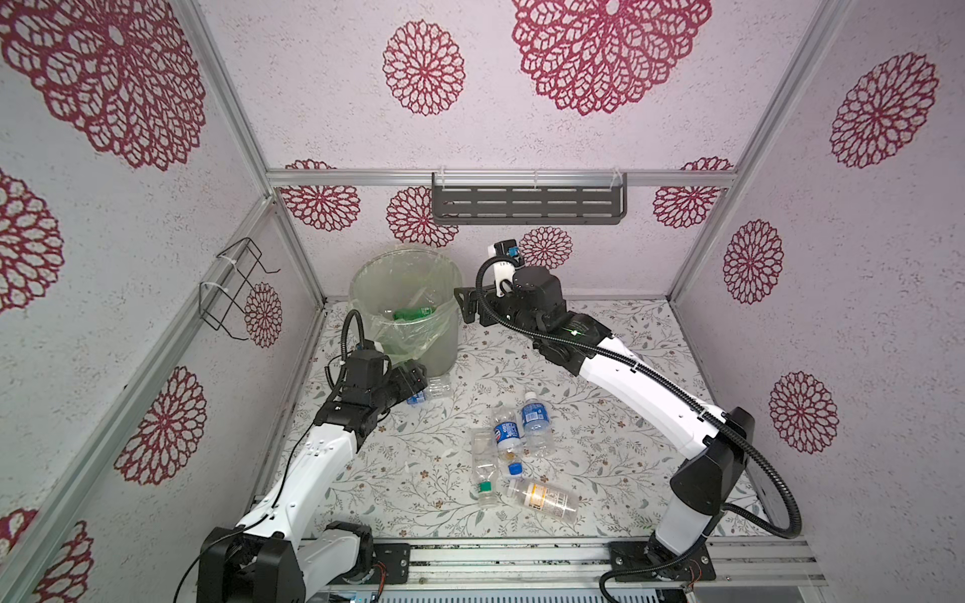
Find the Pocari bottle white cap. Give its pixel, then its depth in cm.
(536, 428), 87.8 cm
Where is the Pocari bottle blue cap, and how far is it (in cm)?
(506, 426), 88.8 cm
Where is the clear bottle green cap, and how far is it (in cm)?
(482, 442), 91.4 cm
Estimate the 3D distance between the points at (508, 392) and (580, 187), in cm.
56.6
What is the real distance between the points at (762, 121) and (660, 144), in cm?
21.6
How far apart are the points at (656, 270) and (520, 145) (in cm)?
61.4
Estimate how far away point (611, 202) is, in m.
0.955
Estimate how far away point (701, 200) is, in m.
1.022
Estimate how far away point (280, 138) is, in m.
0.884
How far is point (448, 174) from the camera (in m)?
0.936
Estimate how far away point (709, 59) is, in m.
0.774
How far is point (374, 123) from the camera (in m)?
0.864
